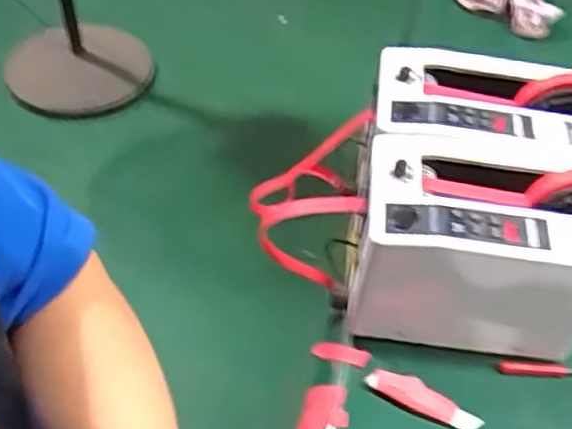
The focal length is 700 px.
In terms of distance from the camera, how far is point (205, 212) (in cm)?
199.1

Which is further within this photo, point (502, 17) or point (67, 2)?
point (67, 2)

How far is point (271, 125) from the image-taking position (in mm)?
1861

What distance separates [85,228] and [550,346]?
1.466 ft

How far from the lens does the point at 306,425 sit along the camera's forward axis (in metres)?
0.614

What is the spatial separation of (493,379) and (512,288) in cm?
10.2

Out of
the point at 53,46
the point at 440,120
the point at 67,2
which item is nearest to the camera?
the point at 440,120

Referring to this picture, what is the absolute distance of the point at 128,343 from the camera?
36.9cm

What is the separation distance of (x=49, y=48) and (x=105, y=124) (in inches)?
10.43

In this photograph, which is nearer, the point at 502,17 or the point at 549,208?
the point at 549,208

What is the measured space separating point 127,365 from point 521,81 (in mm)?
521

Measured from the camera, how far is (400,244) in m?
0.562

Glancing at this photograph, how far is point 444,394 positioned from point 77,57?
5.527 ft

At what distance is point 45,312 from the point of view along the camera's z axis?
362 mm

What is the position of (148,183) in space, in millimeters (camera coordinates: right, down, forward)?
(-396, -89, 2063)

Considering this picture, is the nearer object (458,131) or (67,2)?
(458,131)

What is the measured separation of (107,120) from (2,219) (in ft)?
5.816

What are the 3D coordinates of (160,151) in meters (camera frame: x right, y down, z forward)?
(-0.355, -0.178, 2.026)

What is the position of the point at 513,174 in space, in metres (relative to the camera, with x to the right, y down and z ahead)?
(0.208, -0.037, 0.634)

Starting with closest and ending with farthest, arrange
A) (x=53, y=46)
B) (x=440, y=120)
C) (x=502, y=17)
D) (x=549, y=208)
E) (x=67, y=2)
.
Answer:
(x=549, y=208) → (x=440, y=120) → (x=502, y=17) → (x=67, y=2) → (x=53, y=46)

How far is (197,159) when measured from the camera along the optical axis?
6.451 feet

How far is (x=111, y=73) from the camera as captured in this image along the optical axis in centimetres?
197.3

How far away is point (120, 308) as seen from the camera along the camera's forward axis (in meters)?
0.383
